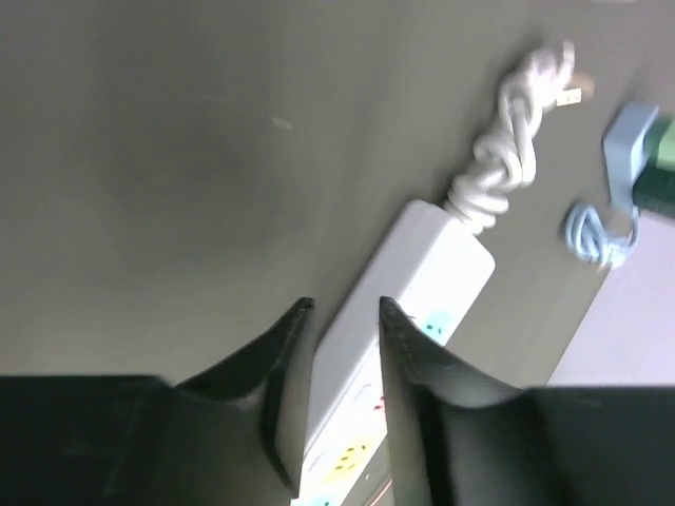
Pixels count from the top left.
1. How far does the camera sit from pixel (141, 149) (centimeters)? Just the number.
11.7
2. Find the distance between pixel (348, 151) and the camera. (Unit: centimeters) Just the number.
17.0
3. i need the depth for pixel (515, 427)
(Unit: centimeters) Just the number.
3.4
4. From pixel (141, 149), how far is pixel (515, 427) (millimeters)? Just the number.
118
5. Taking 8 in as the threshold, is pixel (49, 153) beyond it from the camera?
No
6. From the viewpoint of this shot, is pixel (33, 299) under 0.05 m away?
No
